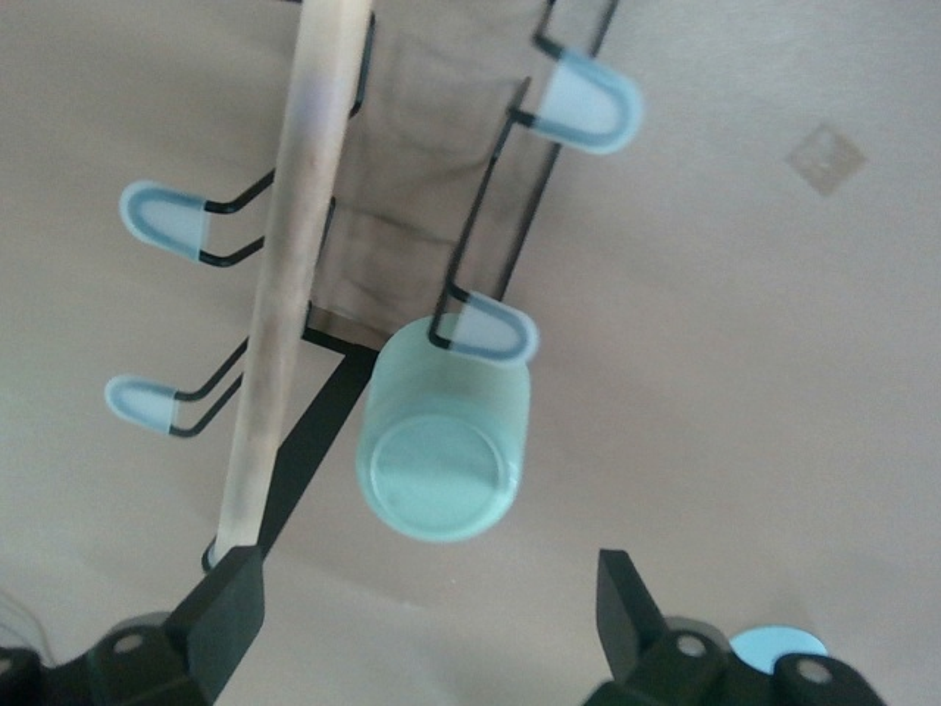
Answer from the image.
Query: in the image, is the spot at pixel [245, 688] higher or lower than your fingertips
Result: lower
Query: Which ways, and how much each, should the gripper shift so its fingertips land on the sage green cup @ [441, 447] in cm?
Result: 0.0 cm right, then 2.6 cm up, then 2.7 cm forward
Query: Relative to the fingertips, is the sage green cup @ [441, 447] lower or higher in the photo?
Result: higher
